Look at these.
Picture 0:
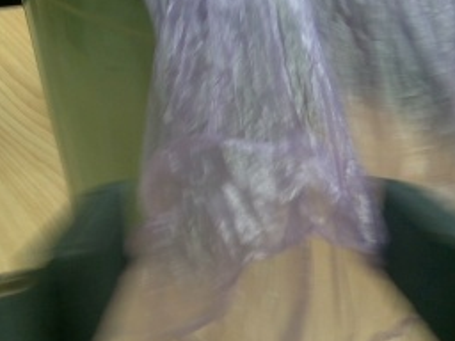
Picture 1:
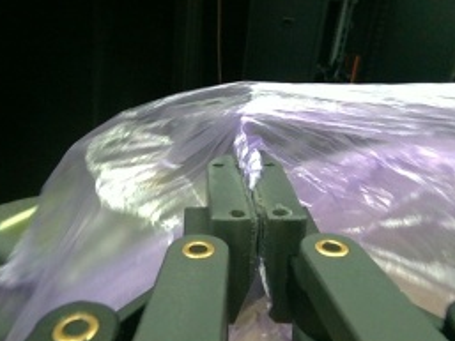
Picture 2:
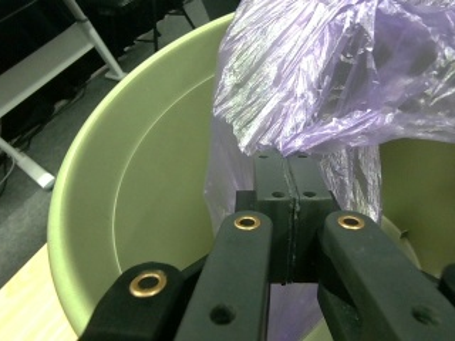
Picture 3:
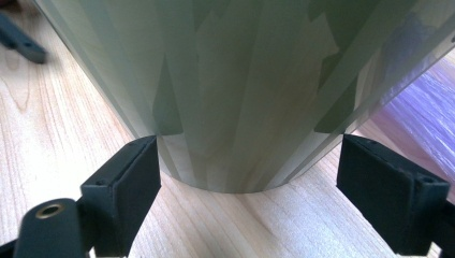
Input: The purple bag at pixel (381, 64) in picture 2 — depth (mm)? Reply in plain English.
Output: Along the camera's viewing axis, the purple bag at pixel (381, 64) in picture 2 is 107 millimeters out.
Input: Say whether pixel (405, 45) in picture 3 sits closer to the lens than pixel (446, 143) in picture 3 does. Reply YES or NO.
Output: YES
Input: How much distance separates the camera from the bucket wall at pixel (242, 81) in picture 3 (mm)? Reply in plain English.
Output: The range from the camera to the bucket wall at pixel (242, 81) in picture 3 is 69 millimeters.
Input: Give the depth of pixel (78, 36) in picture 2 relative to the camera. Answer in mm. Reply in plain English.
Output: In camera coordinates, pixel (78, 36) in picture 2 has a depth of 1796 millimeters.
